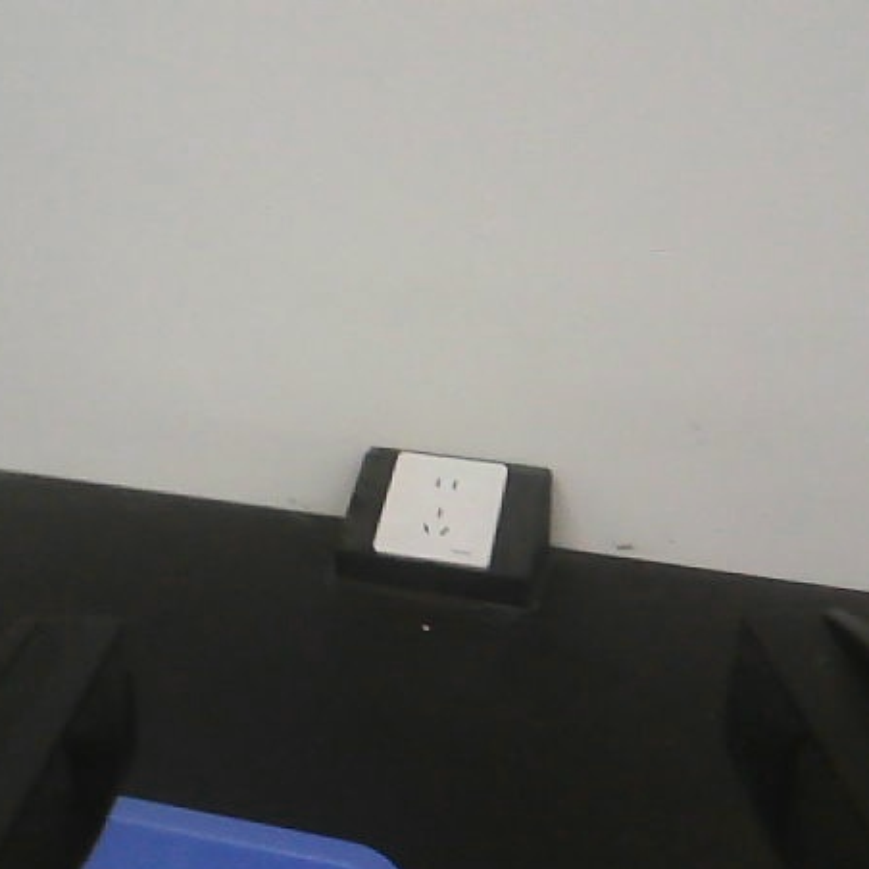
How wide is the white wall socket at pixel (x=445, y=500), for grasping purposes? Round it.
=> 9 centimetres
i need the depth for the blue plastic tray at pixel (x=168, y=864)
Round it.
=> 45 centimetres
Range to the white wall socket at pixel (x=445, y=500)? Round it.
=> 71 centimetres
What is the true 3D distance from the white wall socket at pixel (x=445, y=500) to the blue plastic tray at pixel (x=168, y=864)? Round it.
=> 33 centimetres
